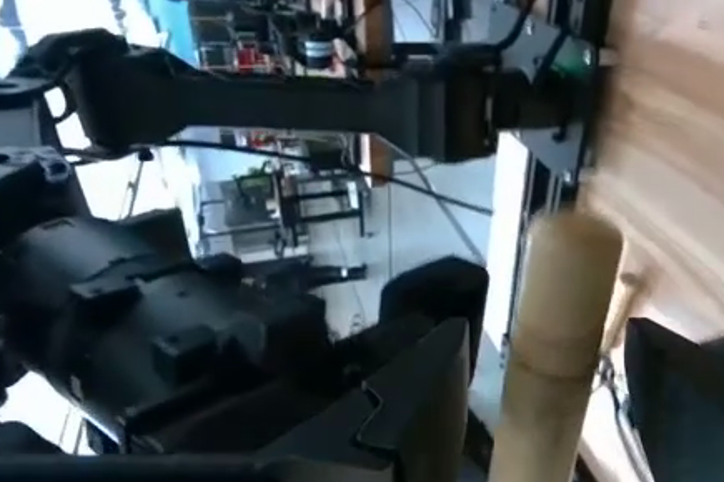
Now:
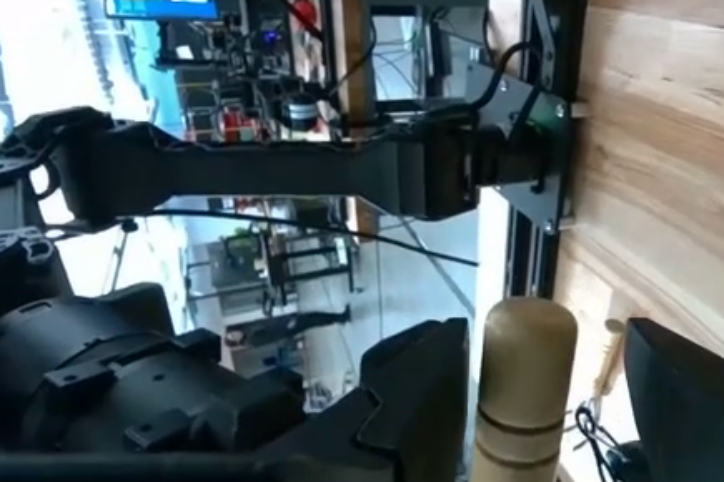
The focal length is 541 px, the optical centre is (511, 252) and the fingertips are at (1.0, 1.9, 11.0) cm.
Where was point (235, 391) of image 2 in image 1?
[261, 307]
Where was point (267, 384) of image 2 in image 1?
[291, 301]
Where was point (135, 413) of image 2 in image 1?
[162, 326]
